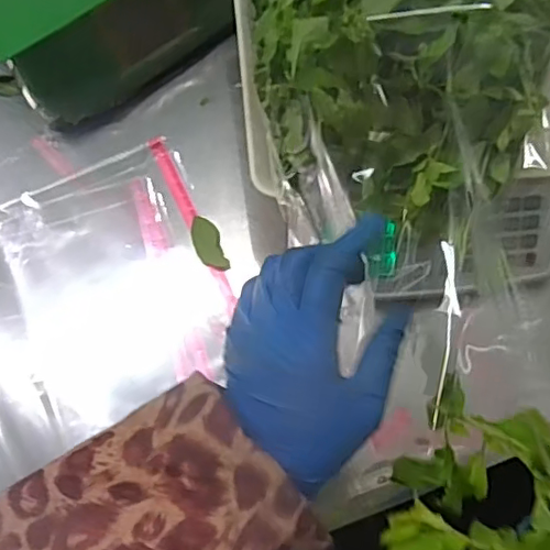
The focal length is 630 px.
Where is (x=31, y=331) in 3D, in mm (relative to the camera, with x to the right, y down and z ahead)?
(-209, 51, 532)

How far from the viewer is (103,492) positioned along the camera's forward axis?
0.29 metres

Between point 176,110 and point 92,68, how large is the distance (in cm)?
8.8

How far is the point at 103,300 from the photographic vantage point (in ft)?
1.79

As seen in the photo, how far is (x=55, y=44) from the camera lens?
52.0 cm

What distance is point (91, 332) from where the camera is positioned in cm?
53.8

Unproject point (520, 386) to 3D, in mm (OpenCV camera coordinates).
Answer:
(211, 99, 542)

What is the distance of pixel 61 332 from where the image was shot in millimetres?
533

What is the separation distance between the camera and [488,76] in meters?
0.42

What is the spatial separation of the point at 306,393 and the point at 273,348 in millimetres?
26

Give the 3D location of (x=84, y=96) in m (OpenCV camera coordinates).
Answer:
(-0.167, -0.152, 0.558)

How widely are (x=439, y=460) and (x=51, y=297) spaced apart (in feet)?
1.17

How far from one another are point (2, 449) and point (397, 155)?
38.4 cm

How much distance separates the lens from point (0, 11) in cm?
51.7

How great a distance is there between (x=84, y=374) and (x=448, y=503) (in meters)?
0.32

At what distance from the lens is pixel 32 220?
56.3cm

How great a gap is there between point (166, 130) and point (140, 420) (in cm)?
35.6

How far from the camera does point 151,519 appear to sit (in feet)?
0.93
